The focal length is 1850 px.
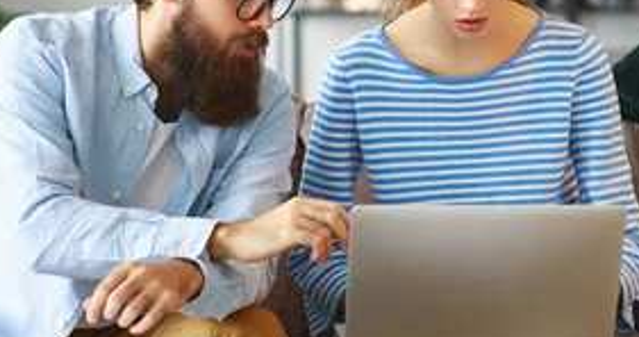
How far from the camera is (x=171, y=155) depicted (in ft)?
8.24

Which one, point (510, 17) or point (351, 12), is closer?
point (510, 17)

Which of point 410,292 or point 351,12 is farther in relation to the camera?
point 351,12

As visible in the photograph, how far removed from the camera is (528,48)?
2.63 m

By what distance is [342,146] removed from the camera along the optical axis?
8.70 ft

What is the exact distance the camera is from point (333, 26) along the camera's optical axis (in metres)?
6.74

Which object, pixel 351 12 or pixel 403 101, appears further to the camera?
pixel 351 12

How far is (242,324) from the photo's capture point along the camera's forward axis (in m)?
2.31

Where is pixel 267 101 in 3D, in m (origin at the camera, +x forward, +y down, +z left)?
(2.56, -0.09, 0.07)

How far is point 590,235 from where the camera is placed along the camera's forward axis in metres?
2.20

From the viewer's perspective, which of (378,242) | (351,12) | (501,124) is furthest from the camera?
(351,12)

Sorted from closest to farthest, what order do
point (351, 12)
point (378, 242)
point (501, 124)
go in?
point (378, 242)
point (501, 124)
point (351, 12)

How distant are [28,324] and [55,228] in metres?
0.14

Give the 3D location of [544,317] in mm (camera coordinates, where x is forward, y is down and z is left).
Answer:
(2274, 183, -276)

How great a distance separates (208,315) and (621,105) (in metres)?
1.05

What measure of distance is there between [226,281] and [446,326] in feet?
0.94

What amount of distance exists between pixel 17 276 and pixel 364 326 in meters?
0.47

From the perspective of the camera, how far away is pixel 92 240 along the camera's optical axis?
2322 millimetres

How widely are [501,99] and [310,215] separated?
51cm

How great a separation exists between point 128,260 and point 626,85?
1.11 metres

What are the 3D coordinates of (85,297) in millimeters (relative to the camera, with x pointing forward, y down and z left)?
(2401, 166, 303)

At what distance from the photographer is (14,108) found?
8.01 feet

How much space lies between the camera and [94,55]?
2.51 meters
